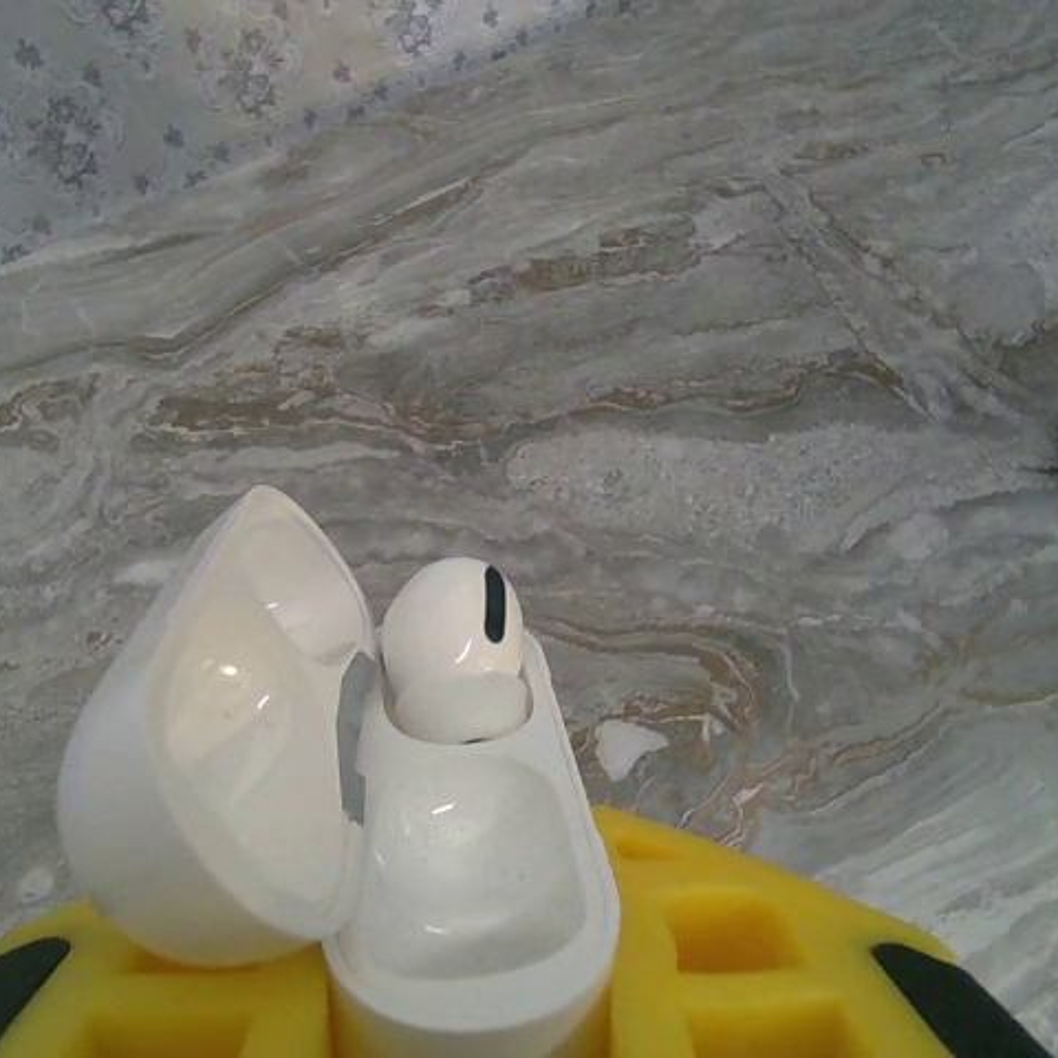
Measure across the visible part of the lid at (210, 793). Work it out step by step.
Actual size: about 3.7 cm
Opposite edges: (199, 960), (230, 509)
Apparent size = sqrt((230 - 199)^2 + (960 - 509)^2) = 452 px
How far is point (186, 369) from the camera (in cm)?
39.2
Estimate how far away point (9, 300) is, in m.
0.44
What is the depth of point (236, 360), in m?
0.39
